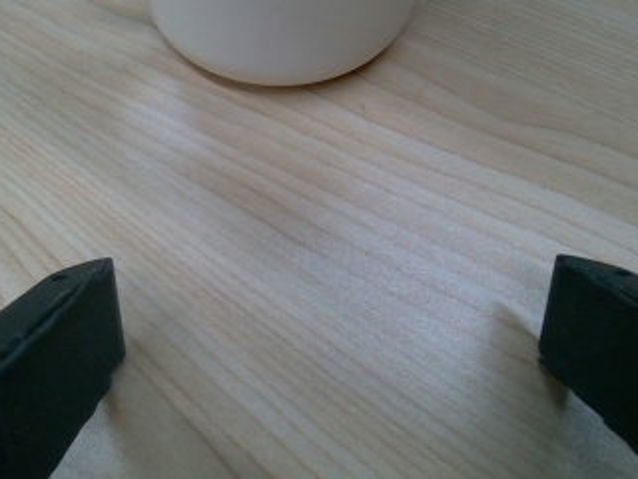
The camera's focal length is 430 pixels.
does the camera sit more than 5 inches from the spot at column 82, row 324
Yes or no? Answer: no
does the camera sit more than 1.8 inches from the spot at column 284, row 444
Yes or no? Answer: yes
does the camera sit more than 2 inches from the spot at column 387, row 190
Yes or no? Answer: yes
does the camera sit more than 3.2 inches from the spot at column 0, row 18
Yes or no? Answer: yes
